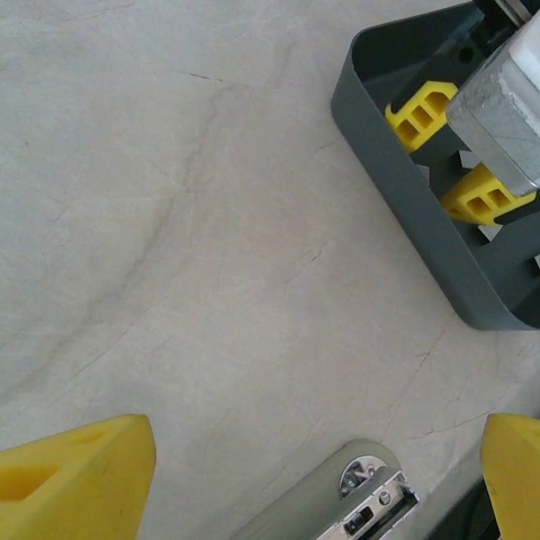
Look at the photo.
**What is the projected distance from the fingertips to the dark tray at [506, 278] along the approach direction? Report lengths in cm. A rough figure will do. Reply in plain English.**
Measured along the approach axis, the fingertips are short of the dark tray at [506, 278] by 17 cm.

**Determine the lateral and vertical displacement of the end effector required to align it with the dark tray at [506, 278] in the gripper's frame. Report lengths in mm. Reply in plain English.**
To line the gripper up with the dark tray at [506, 278] in its own frame, it should move 119 mm to the right and 51 mm down.

